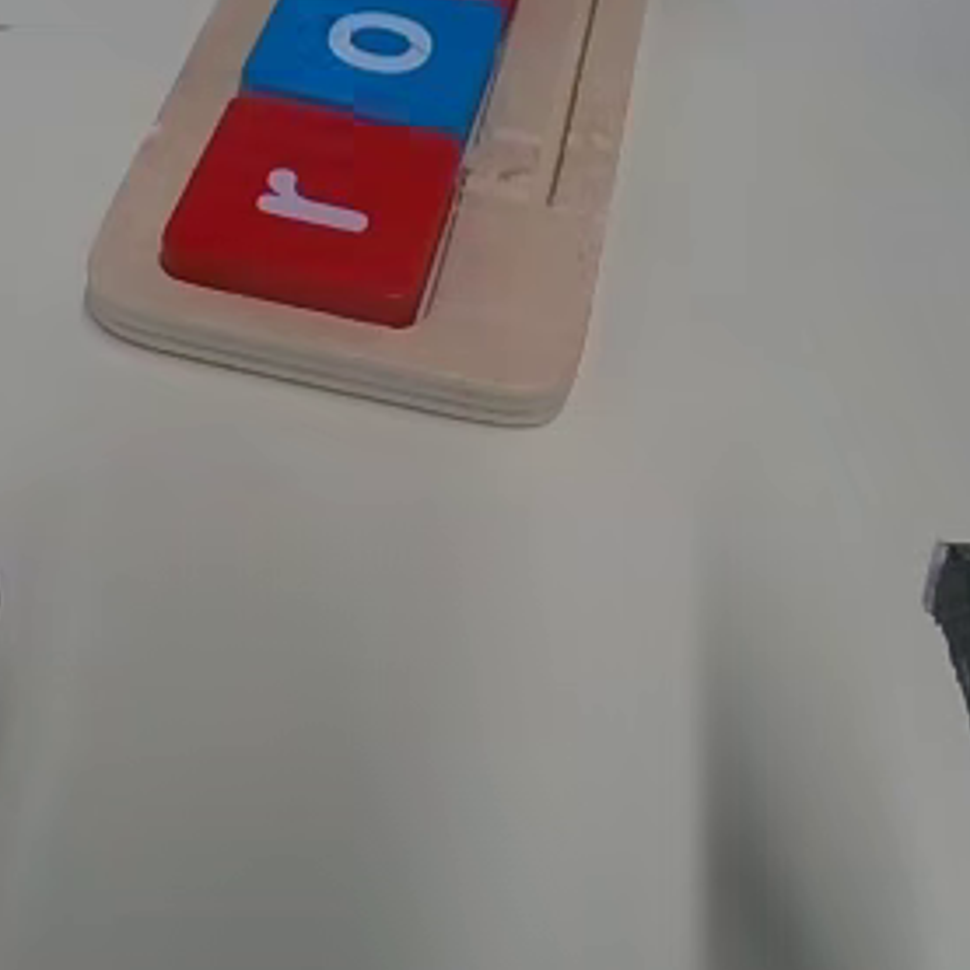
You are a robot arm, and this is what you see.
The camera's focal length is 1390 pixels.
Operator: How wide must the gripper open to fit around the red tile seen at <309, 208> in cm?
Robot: 3.4
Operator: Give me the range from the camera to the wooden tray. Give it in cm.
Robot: 17.5
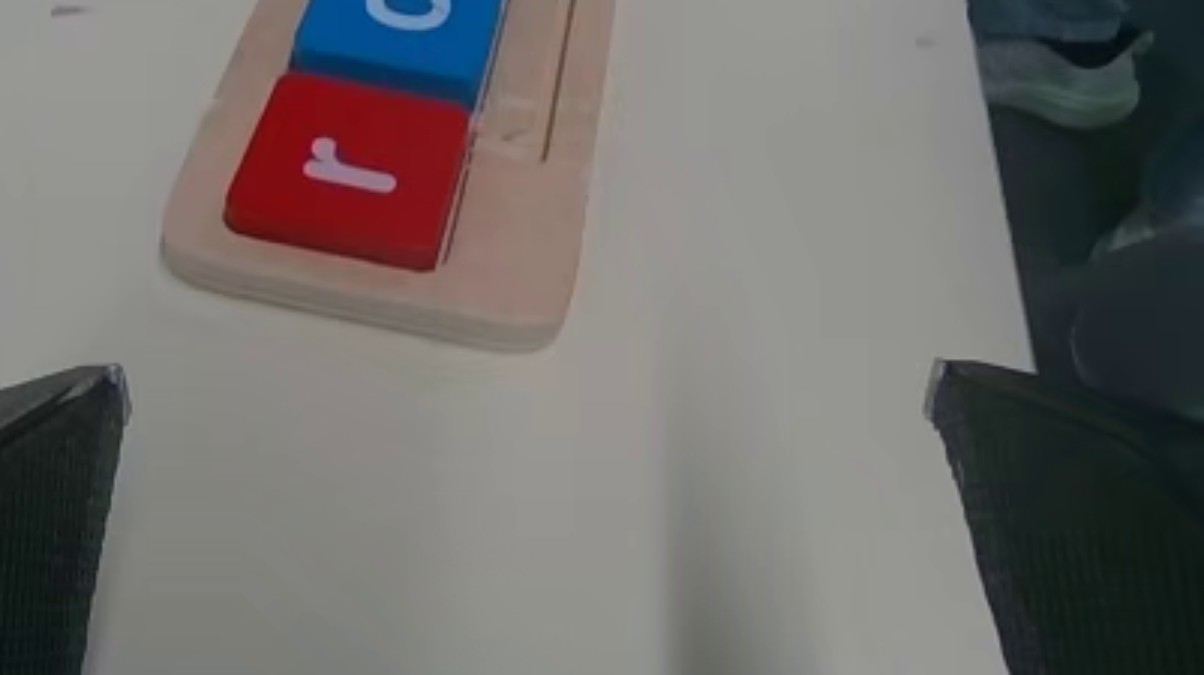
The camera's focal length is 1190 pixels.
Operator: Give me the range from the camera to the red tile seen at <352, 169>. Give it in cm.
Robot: 18.5
